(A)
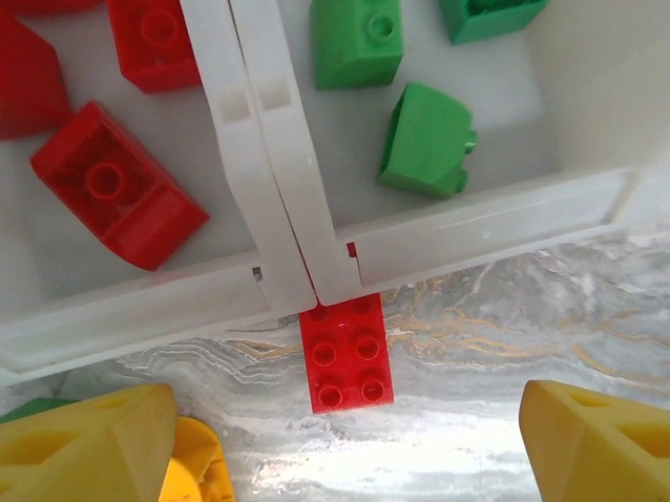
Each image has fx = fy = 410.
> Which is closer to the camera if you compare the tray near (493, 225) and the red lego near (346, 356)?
the tray
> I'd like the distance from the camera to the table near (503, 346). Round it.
18 centimeters
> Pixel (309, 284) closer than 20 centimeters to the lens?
yes
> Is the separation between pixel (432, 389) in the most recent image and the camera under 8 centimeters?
no
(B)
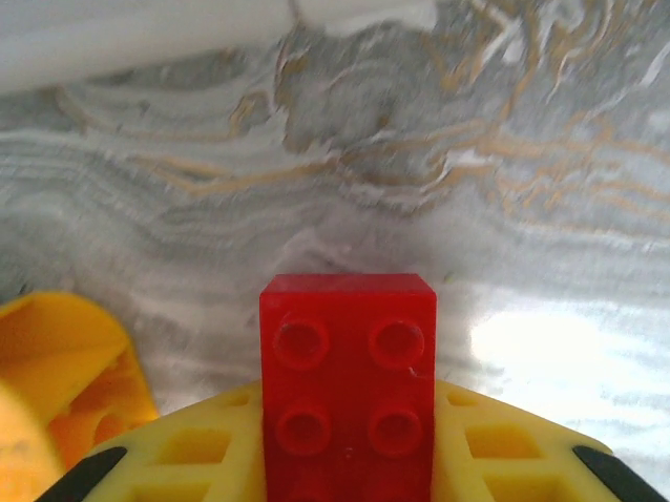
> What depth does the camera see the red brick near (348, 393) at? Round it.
7 centimeters
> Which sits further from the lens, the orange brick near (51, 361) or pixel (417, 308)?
the orange brick near (51, 361)
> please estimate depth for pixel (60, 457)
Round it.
7 centimeters
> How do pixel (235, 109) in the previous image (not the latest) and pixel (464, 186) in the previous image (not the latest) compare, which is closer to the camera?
pixel (235, 109) in the previous image (not the latest)
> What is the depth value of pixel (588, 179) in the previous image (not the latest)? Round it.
13 centimeters
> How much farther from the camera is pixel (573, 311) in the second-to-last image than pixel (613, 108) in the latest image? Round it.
9 centimeters
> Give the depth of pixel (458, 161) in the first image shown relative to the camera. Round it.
15 centimeters
